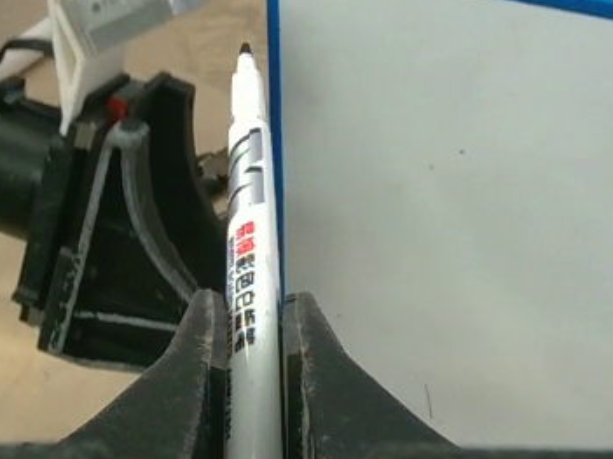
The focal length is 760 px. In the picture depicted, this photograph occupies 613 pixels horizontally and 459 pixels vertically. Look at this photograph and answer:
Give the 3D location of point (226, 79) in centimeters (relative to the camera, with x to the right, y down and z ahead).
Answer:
(-6.5, -11.9, 60.0)

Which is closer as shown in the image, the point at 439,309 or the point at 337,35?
the point at 337,35

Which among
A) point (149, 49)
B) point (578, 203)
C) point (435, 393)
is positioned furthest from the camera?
point (149, 49)

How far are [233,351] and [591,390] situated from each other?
18.6 centimetres

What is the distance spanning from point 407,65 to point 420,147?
0.03 meters

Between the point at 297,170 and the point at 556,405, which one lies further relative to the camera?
the point at 297,170

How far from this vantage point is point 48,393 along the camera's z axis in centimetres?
43.4

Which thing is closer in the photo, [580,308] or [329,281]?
[580,308]

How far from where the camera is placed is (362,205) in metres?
0.30

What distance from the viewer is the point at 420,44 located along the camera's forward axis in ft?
0.85

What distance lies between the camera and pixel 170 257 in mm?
288

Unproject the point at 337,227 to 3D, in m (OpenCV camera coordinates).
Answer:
(0.012, -0.001, 0.313)

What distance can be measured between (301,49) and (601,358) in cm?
15.5

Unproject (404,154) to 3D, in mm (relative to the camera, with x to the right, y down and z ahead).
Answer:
(35, -28, 281)

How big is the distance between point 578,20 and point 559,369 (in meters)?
0.12

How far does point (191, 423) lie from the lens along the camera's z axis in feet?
0.28

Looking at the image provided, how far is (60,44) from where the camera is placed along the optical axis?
0.883ft

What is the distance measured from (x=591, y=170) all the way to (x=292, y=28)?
12.1cm

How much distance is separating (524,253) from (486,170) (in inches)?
1.26

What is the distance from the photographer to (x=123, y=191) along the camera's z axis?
10.73 inches

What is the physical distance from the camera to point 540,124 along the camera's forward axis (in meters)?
0.24

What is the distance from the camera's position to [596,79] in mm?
226

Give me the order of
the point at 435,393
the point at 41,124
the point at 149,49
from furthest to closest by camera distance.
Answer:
the point at 149,49
the point at 435,393
the point at 41,124
